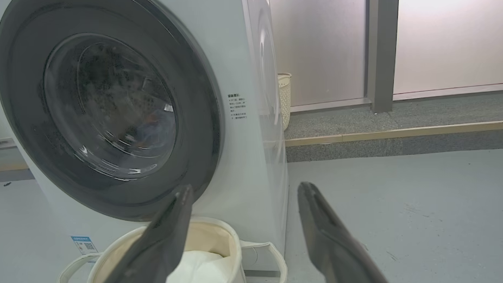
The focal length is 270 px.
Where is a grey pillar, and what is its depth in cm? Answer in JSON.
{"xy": [379, 35], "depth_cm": 110.6}
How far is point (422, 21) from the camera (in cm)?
114.2
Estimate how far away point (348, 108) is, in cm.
133.0
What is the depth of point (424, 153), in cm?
108.4
